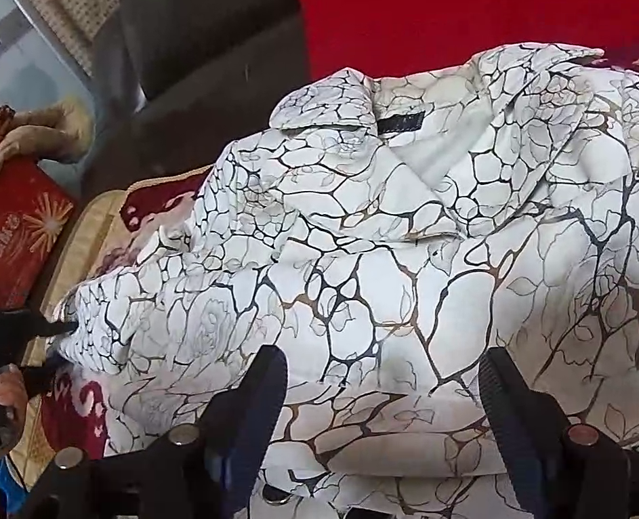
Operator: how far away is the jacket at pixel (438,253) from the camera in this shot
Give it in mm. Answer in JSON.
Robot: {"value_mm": 229}
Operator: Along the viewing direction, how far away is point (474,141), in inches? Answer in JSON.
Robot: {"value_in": 10.6}
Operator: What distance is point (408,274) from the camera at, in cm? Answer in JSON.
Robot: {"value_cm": 23.6}
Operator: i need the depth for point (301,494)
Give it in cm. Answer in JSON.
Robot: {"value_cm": 18.7}
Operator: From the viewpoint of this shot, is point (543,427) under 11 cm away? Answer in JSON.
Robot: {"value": true}
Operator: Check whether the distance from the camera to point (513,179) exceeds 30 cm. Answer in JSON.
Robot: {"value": false}
